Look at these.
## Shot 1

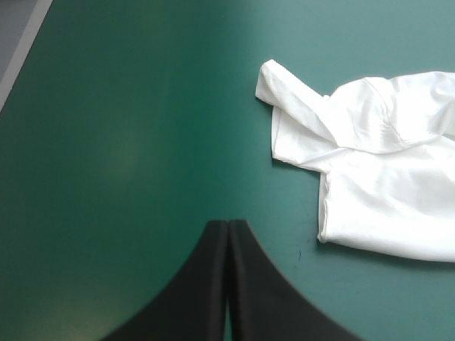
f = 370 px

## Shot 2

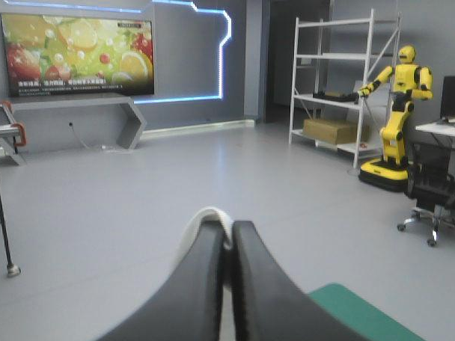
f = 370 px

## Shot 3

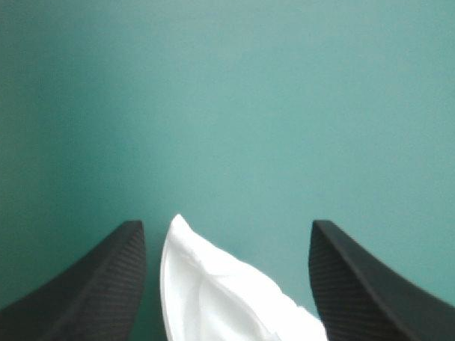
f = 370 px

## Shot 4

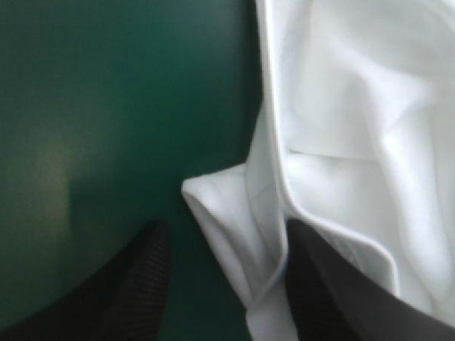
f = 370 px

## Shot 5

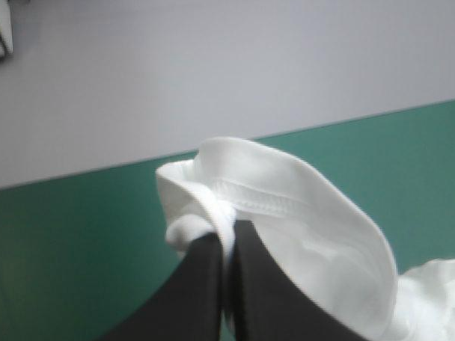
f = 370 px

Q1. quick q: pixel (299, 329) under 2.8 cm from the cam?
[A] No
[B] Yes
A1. A

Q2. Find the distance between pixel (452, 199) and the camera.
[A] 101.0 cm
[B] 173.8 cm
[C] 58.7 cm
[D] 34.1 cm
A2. C

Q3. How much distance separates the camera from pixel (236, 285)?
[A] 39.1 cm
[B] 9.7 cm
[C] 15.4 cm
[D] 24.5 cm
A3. B

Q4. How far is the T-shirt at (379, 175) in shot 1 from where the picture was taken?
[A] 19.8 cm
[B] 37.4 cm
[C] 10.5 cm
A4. B

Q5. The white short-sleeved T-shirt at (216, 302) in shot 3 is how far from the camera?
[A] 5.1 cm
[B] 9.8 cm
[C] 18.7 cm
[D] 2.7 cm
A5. C

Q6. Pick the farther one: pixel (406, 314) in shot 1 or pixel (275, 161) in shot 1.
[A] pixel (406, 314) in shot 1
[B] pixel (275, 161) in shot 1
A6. B

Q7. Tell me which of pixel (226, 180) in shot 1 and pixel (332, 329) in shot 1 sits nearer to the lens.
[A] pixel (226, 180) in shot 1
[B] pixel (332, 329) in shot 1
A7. B

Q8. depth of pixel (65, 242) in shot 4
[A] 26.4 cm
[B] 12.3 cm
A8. B

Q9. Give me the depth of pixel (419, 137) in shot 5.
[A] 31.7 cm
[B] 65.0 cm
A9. B

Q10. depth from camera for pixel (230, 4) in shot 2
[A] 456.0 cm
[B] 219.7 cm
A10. A

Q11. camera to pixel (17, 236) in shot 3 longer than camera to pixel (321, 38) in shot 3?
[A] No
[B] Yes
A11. A

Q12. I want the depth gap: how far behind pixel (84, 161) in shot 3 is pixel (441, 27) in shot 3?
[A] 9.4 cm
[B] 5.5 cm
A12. B

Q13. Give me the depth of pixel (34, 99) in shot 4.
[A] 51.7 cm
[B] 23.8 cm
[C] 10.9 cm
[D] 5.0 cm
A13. C

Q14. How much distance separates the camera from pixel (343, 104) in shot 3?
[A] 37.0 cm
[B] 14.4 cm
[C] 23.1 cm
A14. C

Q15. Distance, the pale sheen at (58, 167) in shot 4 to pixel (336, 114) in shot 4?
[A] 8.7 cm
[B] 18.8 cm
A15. A

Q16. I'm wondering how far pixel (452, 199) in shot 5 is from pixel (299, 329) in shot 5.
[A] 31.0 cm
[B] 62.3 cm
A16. B

